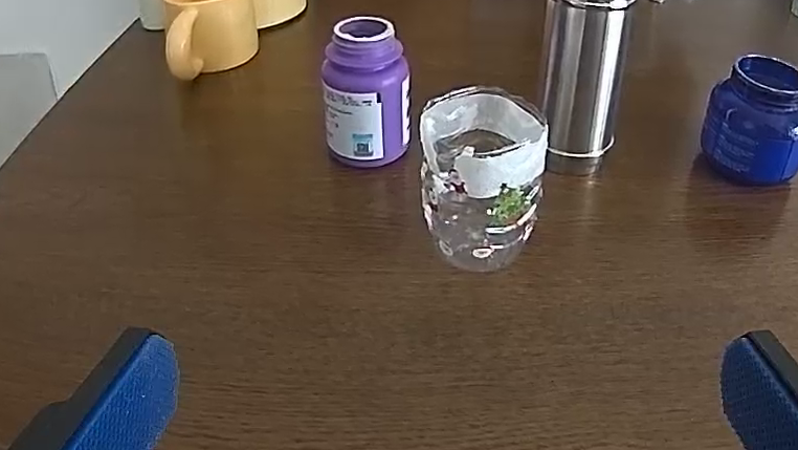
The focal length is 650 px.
> If the purple jar at x=364, y=93 tows the steel cup behind it, which way is the pair heading in the image, right or left?
left
> If the blue jar at x=755, y=120 had been mistakenly moved to exactly where the yellow mug is, which way would it need to go back in the image, right or left?
right
> If the column index for the steel cup were accidentally copied from the yellow mug, would it be too large or too small, with columns numbered left to right?
too small
> If you spun the picture half a turn, which of the yellow mug or the purple jar at x=364, y=93 would sit higher in the frame?
the purple jar
> Turn the image upside down: which of the purple jar at x=364, y=93 or the yellow mug would now appear higher?
the purple jar
